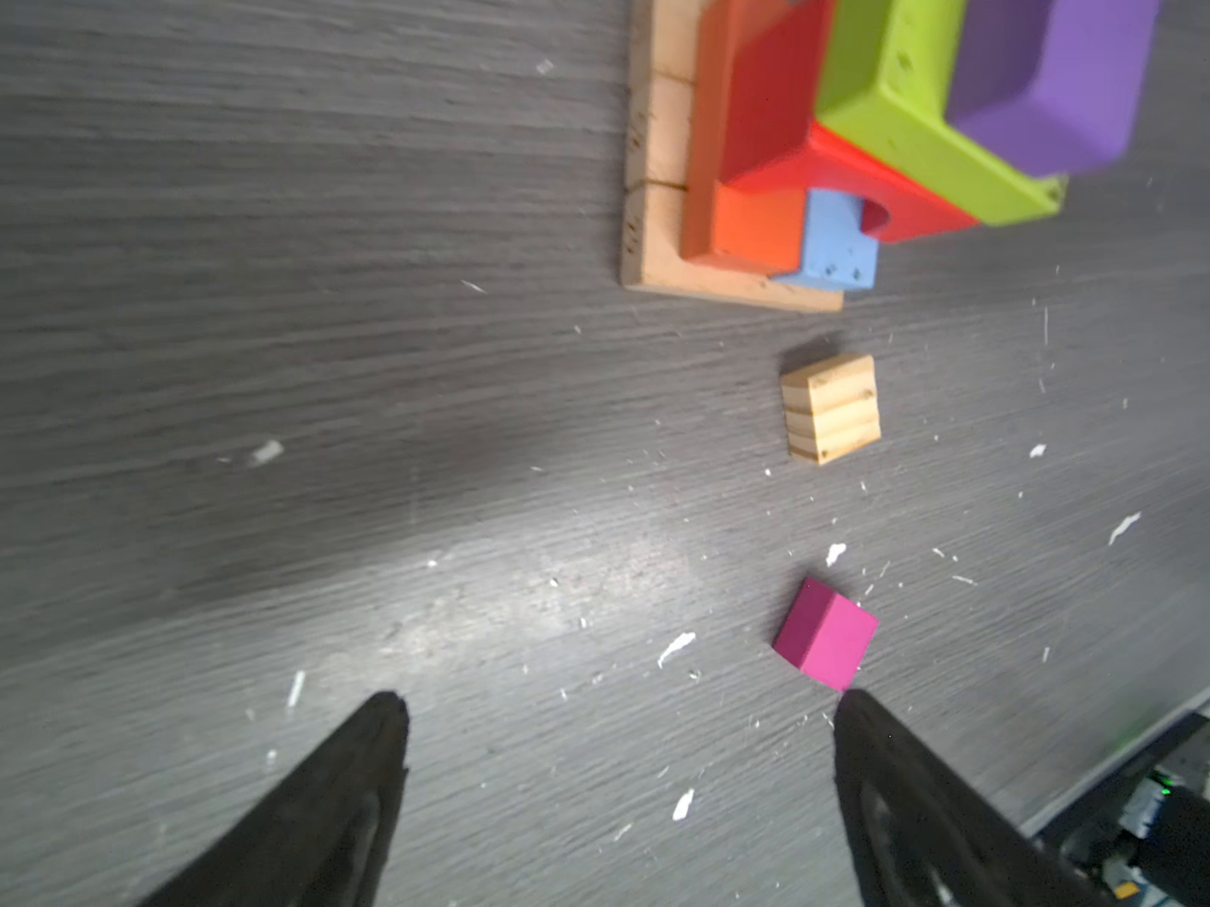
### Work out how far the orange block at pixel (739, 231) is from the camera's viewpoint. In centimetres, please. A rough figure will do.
Close to 13 cm.

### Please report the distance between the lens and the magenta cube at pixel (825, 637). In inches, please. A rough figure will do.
7 in.

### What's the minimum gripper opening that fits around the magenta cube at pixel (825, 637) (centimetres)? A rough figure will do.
Around 3 cm across.

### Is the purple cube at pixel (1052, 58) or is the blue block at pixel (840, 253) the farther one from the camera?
That would be the blue block.

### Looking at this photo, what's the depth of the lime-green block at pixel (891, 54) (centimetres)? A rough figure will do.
Roughly 9 cm.

